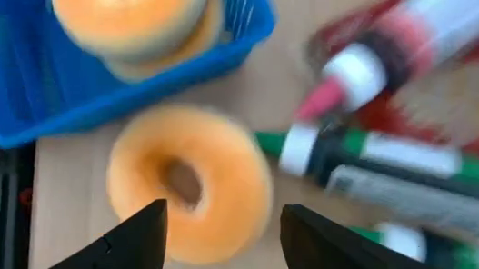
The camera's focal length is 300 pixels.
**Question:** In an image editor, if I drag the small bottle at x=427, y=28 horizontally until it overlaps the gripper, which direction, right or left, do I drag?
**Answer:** Left.

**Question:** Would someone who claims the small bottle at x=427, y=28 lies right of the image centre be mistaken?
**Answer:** No.

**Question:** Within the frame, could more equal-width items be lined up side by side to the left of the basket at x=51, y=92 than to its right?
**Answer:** No.

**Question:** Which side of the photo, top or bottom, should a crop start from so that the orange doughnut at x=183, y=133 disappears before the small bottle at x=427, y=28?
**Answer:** Bottom.

